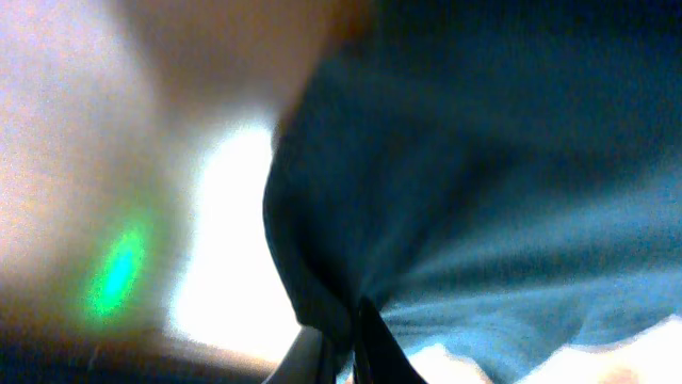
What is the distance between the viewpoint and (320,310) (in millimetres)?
84

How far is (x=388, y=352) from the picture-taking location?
0.063 metres

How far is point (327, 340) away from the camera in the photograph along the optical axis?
73 mm
